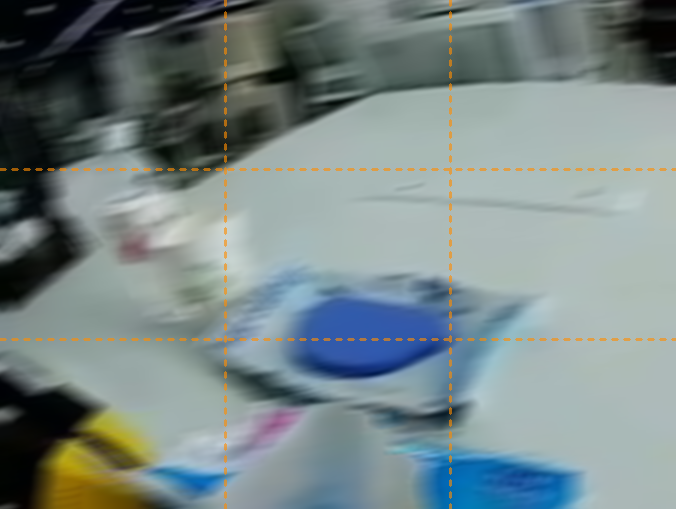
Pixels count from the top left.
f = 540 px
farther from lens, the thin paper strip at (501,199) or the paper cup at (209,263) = The thin paper strip.
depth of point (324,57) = 134.8 inches.
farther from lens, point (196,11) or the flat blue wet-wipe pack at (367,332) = Point (196,11).
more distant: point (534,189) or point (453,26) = Point (453,26).
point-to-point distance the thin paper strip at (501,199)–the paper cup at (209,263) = 11.2 inches.
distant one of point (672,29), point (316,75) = Point (316,75).
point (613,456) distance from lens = 8.4 inches.
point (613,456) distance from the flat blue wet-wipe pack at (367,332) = 6.9 inches.
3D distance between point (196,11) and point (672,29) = 191.9 inches.
